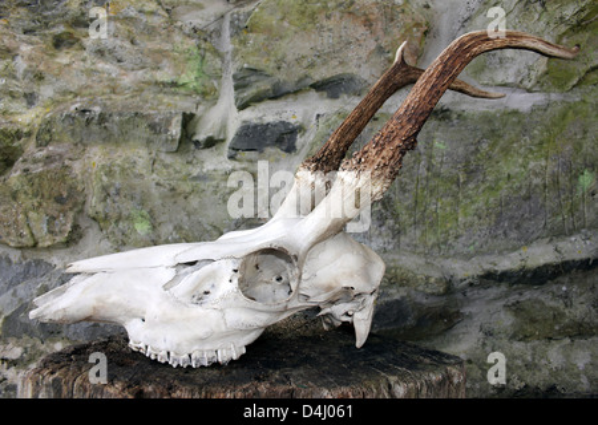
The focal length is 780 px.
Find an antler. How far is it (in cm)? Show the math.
Location: (428, 97)
Endpoints: (340, 169), (526, 33)
Size in the image = sqrt((526 - 340)**2 + (169 - 33)**2) = 230 px
True size ~ 12.7 cm
Distance = focal length * true size / size in the image = 780 * 12.7 / 230 = 43.1 cm
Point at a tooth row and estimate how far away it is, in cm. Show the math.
Location: (192, 357)
Endpoints: (129, 345), (243, 353)
Size in the image = sqrt((243 - 129)**2 + (353 - 345)**2) = 114 px
True size ~ 6.2 cm
Distance = focal length * true size / size in the image = 780 * 6.2 / 114 = 42.4 cm
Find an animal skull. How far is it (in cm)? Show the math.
Location: (273, 251)
Endpoints: (129, 343), (564, 48)
Size in the image = sqrt((564 - 129)**2 + (343 - 48)**2) = 526 px
True size ~ 29.3 cm
Distance = focal length * true size / size in the image = 780 * 29.3 / 526 = 43.4 cm
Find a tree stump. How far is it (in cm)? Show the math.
Location: (259, 371)
Endpoints: (24, 379), (463, 367)
Size in the image = sqrt((463 - 24)**2 + (379 - 367)**2) = 439 px
True size ~ 23.7 cm
Distance = focal length * true size / size in the image = 780 * 23.7 / 439 = 42.1 cm
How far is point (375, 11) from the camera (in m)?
0.588
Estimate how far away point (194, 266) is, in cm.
43.6
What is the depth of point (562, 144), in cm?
57.1
